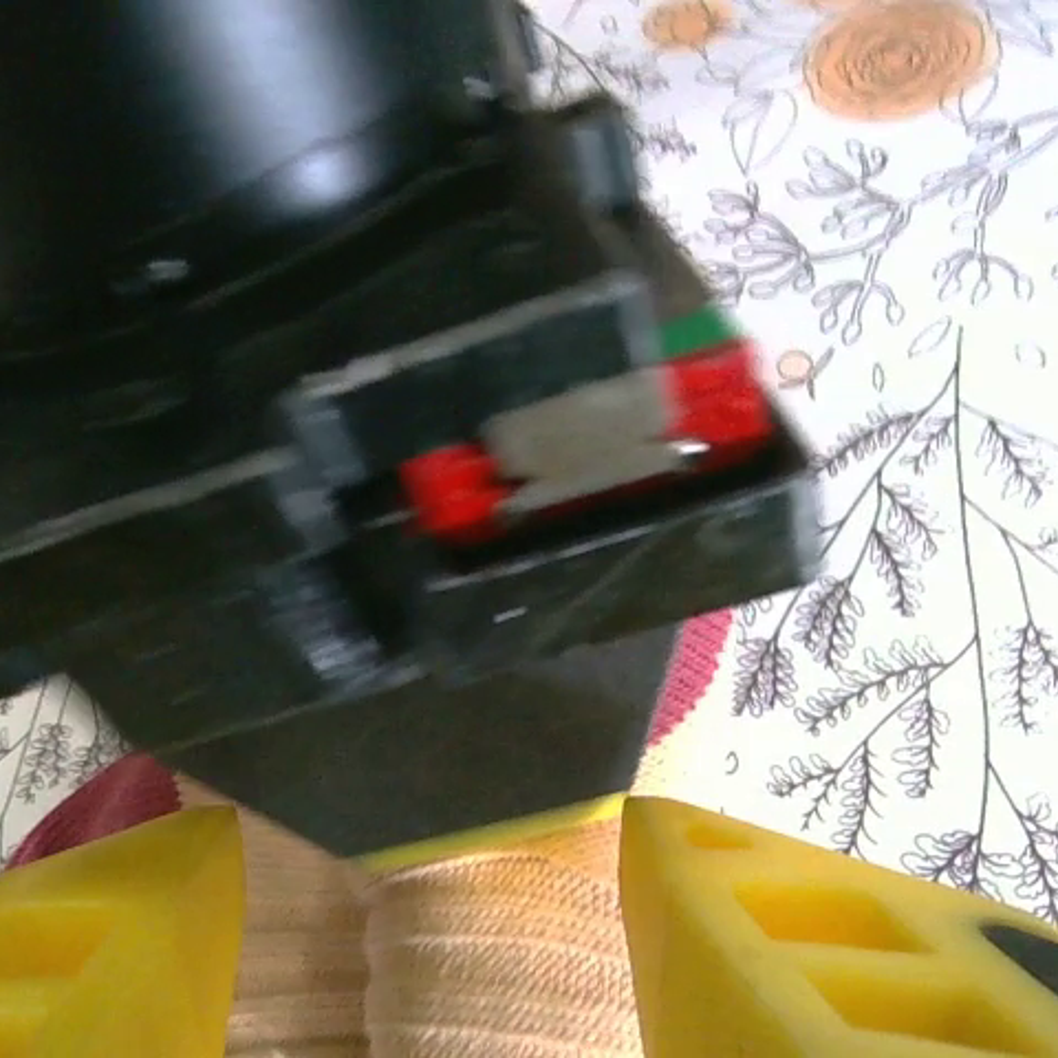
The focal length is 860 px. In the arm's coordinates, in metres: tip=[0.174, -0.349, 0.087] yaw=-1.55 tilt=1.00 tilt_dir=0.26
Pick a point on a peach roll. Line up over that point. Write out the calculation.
Peach roll: pixel (512, 959)
Going straight down, the gripper lands at: (425, 844)
Gap right in the image ≈ -0.001 m
Gap up in the image ≈ -0.010 m
Image right, in the arm's axes = (cos(yaw), sin(yaw)) = (cos(-1.55), sin(-1.55)) = (0.021, -1.000)
Image up, in the arm's axes = (-sin(yaw), cos(yaw)) = (1.000, 0.021)
Move = gap right × image right + gap up × image up = -0.001 × (0.021, -1.000) + (-0.010) × (1.000, 0.021) = (-0.010, 0.001) m
Target = tip + move = (0.174, -0.349) + (-0.010, 0.001) = (0.164, -0.348) m
Length of the move = √((-0.010)² + 0.001²) = 0.010 m
Lined up to begin with (within 0.02 m)? 0.010 < 0.02, so yes
